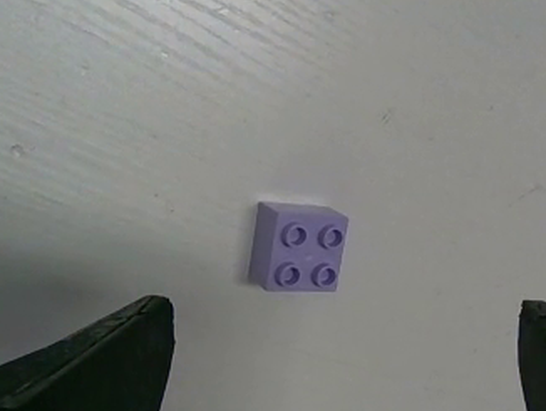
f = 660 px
The camera's distance to the spot at column 270, row 213 is greater than its distance to the spot at column 64, row 343 by 14 centimetres.
From where the picture was taken, the spot at column 285, row 98 is about 26 centimetres away.
A straight line from the spot at column 374, row 269 to the spot at column 322, row 341 would be 4 centimetres long.
